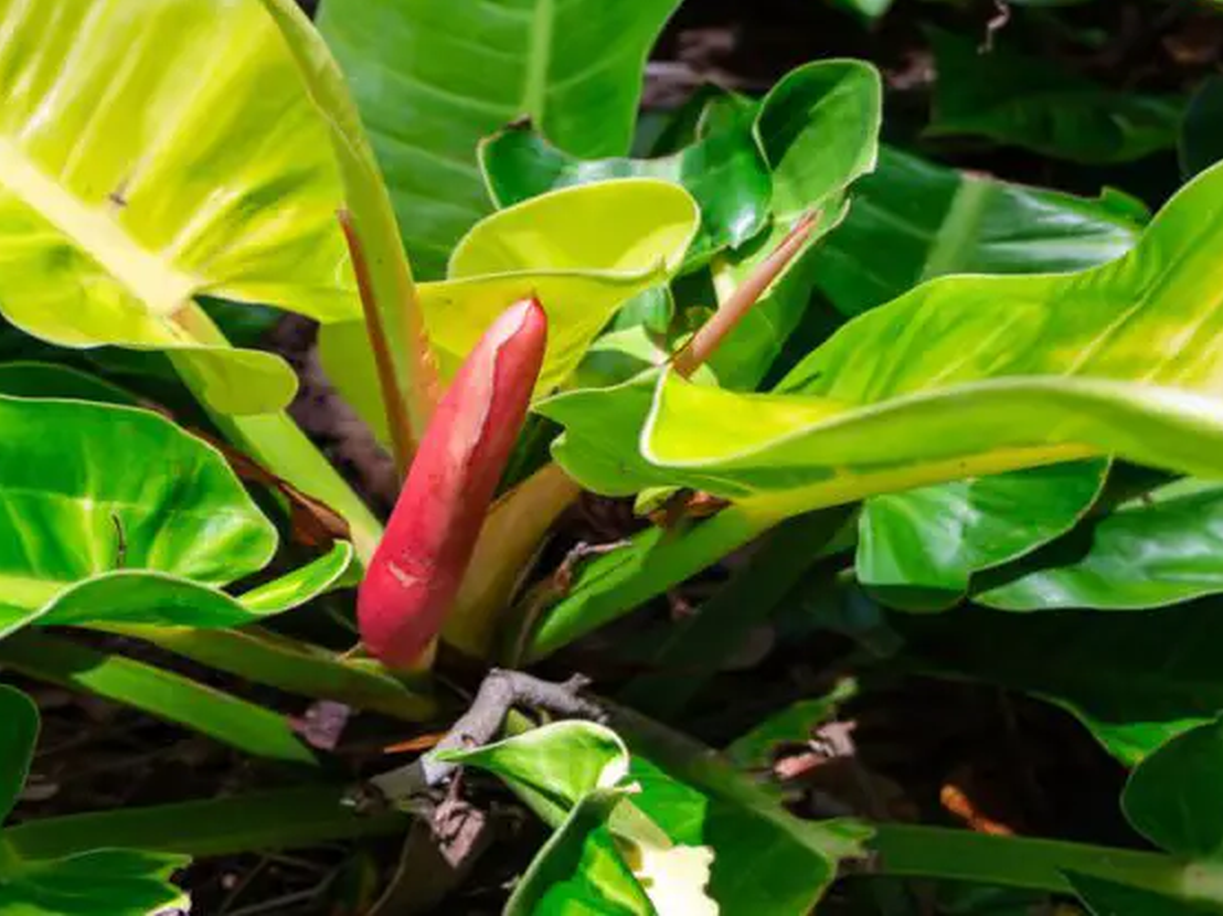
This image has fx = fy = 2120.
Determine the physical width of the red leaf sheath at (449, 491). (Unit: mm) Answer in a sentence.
A gripper closing on the red leaf sheath at (449, 491) needs an opening of about 25mm.
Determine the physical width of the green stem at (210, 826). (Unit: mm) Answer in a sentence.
A gripper closing on the green stem at (210, 826) needs an opening of about 17mm.
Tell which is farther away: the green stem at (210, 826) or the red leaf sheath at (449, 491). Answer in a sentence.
Of the pair the green stem at (210, 826) and the red leaf sheath at (449, 491), the one farther out is the green stem.
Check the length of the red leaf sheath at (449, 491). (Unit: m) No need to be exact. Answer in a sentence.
Measured end to end, the red leaf sheath at (449, 491) is approximately 0.11m.
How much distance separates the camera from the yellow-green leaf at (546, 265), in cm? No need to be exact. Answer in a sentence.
The distance from the camera to the yellow-green leaf at (546, 265) is 65cm.
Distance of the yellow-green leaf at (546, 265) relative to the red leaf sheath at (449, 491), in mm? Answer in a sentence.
The 3D distance between the red leaf sheath at (449, 491) and the yellow-green leaf at (546, 265) comes to 83mm.
